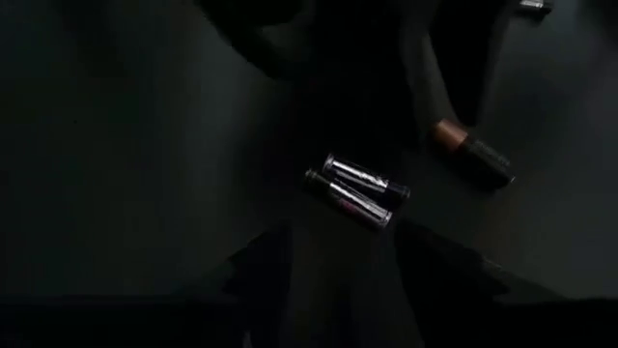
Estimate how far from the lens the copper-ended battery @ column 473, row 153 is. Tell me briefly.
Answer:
Depth: 171 mm.
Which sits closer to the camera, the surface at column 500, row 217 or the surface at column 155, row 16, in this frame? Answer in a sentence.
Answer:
The surface at column 500, row 217 is closer to the camera.
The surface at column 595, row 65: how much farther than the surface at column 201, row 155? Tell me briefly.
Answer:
Roughly 101 mm.
